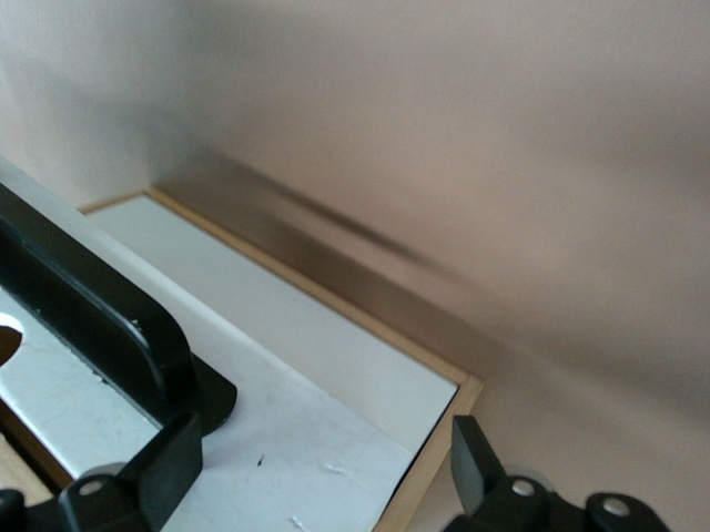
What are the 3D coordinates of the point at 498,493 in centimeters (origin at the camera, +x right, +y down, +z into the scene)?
(3.4, 5.4, 10.2)

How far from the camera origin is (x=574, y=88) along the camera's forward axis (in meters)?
0.17

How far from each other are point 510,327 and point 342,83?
0.543ft

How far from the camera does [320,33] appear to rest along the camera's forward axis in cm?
22.9

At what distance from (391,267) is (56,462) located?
198 millimetres

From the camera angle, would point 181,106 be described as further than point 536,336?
Yes

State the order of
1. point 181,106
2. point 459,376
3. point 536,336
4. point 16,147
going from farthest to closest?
point 16,147
point 181,106
point 459,376
point 536,336

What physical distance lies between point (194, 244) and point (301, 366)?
14.9cm

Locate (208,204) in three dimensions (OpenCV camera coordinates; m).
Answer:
(-0.126, -0.053, 0.360)

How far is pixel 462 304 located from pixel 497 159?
0.09 metres

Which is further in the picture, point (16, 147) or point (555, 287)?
point (16, 147)

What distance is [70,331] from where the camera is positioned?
186mm

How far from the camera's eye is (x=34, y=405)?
0.564 feet

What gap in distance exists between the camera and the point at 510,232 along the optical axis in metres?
0.22

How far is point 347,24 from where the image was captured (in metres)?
0.22

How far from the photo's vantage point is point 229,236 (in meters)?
0.36

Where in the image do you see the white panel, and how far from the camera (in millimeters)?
[334, 378], 259 millimeters

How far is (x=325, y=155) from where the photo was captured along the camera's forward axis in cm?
26.3
